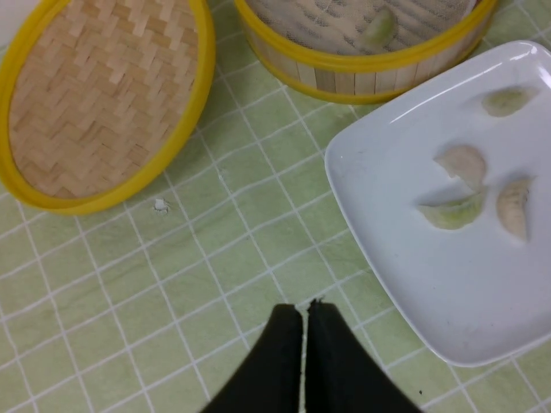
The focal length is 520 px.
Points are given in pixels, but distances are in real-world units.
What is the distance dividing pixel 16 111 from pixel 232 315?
0.312m

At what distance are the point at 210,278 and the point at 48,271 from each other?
15.7 cm

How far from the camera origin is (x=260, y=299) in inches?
18.05

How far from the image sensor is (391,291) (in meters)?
0.428

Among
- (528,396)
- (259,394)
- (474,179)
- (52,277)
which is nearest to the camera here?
(259,394)

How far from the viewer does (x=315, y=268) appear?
0.457m

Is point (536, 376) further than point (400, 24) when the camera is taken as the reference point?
No

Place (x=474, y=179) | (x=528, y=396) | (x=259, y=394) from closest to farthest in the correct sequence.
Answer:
(x=259, y=394)
(x=528, y=396)
(x=474, y=179)

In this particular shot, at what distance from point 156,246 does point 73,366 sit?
127 mm

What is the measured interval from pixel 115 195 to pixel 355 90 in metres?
0.232

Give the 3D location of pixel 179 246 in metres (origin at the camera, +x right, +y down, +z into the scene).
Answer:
(-0.089, 0.038, 0.484)

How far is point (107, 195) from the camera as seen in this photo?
43.9 cm

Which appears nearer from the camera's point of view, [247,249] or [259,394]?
[259,394]

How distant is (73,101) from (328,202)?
0.279 m

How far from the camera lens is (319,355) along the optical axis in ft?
0.298

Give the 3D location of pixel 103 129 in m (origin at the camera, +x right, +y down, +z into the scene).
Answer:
(-0.165, -0.074, 0.508)

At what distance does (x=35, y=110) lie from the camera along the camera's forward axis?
54.2 cm

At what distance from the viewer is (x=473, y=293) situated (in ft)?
1.404

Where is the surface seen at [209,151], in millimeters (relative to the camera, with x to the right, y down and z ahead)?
(-64, -54, 507)

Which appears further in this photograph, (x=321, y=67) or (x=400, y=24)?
(x=400, y=24)

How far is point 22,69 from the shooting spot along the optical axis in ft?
1.825

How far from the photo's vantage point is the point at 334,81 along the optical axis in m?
0.467

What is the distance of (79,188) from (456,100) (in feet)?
1.162
